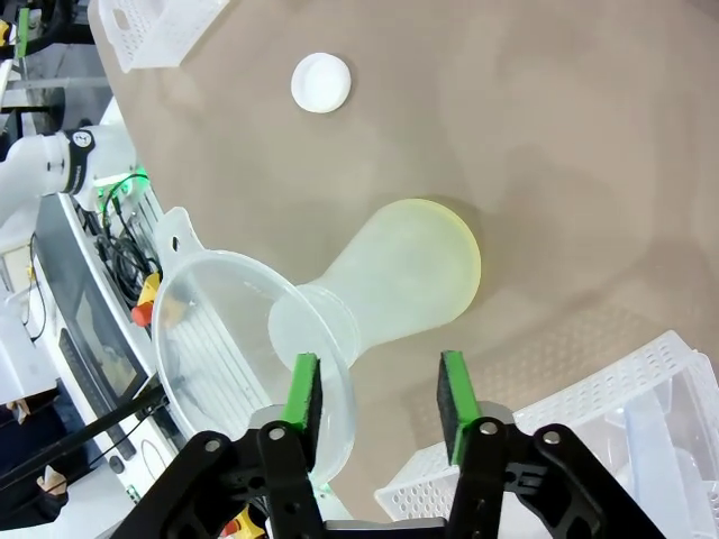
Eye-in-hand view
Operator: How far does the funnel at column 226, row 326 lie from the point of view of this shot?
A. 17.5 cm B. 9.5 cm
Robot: A
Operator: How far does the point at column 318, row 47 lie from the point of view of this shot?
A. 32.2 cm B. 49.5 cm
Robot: A
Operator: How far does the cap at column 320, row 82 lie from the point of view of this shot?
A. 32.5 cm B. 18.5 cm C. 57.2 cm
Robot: A
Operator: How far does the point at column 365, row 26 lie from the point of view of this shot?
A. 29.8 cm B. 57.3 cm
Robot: A
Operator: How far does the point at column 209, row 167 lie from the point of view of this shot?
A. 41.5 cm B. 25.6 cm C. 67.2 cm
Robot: A
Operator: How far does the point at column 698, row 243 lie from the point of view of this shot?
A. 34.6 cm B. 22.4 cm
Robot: B
